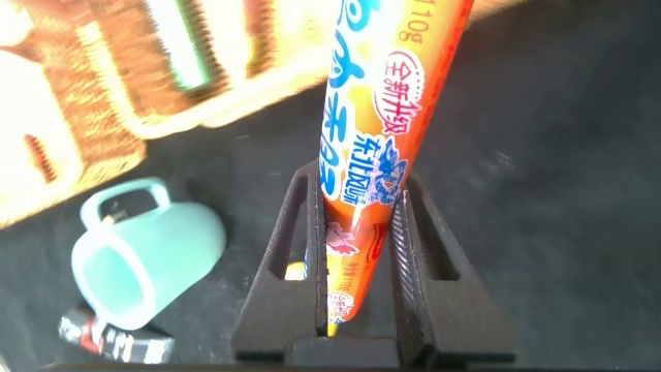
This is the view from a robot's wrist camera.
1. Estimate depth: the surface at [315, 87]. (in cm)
It's 24.4 centimetres away.
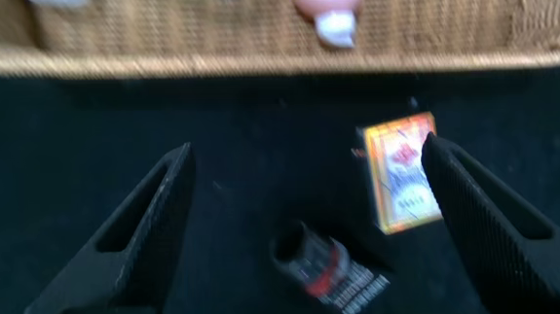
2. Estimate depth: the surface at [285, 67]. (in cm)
It's 19.4 centimetres away.
